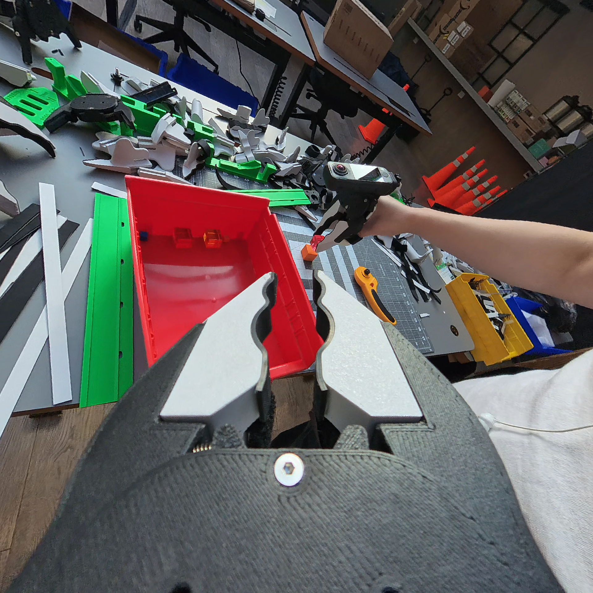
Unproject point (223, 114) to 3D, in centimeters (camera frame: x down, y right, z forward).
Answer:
(-48.9, -19.6, 66.8)

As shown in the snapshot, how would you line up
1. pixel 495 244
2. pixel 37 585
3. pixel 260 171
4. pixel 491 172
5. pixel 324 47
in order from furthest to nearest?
pixel 491 172 → pixel 324 47 → pixel 260 171 → pixel 495 244 → pixel 37 585

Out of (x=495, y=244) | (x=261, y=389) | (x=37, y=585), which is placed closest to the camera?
(x=37, y=585)

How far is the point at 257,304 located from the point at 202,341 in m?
0.027

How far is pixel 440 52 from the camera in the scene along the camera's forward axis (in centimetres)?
389.3

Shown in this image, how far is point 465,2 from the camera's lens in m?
3.711

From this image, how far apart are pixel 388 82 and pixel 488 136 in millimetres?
2229

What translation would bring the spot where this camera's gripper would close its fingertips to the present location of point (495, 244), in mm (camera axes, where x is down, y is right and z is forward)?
(-65, 307, 230)

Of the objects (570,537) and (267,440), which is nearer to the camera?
(570,537)

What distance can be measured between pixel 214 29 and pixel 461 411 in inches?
162.10

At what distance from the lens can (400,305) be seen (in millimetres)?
665

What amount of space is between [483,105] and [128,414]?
4.868 m

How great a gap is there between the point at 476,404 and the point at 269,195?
0.534 m

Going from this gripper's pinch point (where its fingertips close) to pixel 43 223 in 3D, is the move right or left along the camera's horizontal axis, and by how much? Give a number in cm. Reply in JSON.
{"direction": "left", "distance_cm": 33.9}

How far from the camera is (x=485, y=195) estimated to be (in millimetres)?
3109

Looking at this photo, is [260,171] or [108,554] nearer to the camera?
[108,554]

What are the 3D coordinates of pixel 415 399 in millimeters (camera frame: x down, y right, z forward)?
(28, 32, 67)

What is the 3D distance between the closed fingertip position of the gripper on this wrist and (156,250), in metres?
0.339

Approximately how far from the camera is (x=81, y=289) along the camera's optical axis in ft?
1.076

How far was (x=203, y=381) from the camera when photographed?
73 mm

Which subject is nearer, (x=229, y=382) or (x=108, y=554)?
(x=108, y=554)

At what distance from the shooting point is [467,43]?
3714 millimetres

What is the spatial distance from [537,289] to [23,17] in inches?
37.44

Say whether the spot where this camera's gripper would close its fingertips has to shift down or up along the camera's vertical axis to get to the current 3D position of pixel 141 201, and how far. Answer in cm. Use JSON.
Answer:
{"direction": "up", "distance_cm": 12.0}

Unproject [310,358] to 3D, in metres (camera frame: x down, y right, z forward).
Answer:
(0.091, 0.021, 0.367)

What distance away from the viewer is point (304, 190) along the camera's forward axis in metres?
0.681

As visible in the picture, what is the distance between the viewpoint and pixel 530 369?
1202mm
